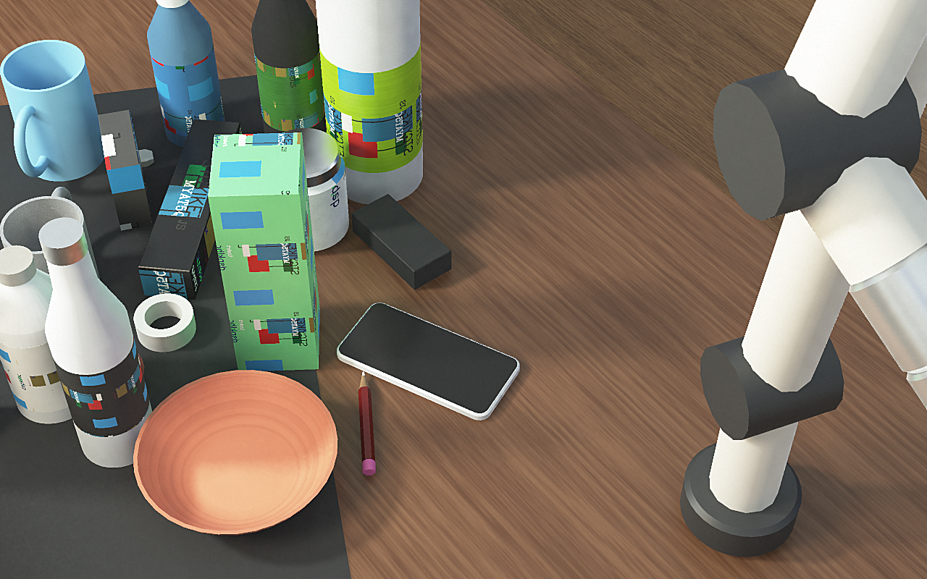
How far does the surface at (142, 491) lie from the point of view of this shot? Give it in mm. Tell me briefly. Looks like 1065 mm.
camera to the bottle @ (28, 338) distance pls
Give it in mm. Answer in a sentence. I'd estimate 1078 mm.
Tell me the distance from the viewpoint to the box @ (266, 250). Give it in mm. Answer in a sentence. Its depth is about 1086 mm.
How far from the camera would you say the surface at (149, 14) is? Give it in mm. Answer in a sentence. That's 1528 mm.
